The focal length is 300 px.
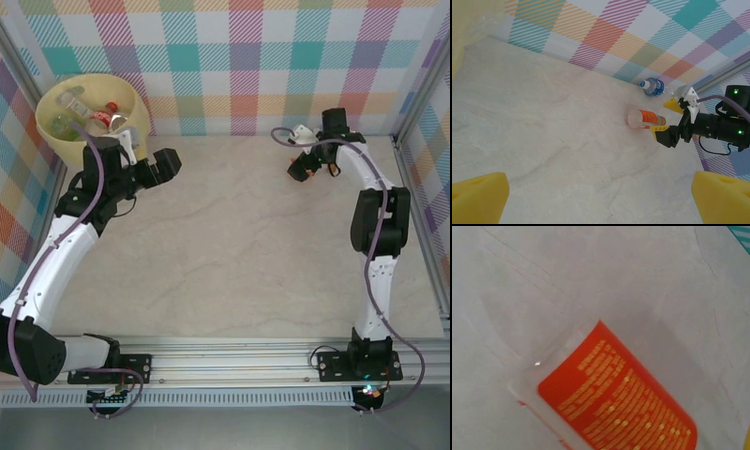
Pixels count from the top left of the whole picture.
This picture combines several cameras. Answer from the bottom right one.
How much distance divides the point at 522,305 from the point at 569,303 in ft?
0.098

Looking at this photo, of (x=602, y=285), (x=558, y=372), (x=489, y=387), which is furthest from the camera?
(x=602, y=285)

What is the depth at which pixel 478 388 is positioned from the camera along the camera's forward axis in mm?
174

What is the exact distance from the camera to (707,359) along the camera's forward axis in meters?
0.217

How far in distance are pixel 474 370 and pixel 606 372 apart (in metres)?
0.089

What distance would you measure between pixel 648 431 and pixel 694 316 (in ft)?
0.367

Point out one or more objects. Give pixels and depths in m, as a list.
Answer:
- orange-label bottle (617,422): 0.131 m

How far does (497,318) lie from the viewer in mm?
182

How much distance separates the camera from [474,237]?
185 mm

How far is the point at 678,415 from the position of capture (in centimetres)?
14.8

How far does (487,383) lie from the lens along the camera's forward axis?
0.577ft

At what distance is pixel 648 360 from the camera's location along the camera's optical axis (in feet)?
0.671

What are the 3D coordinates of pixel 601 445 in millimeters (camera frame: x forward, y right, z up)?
(132, 0, -47)

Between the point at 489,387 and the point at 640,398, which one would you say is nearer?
the point at 640,398

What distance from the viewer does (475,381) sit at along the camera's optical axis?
6.86 inches

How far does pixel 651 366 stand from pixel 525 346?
0.085 m

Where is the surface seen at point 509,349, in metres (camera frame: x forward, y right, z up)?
(0.182, -0.056, -0.007)

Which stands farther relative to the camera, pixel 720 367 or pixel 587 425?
pixel 720 367
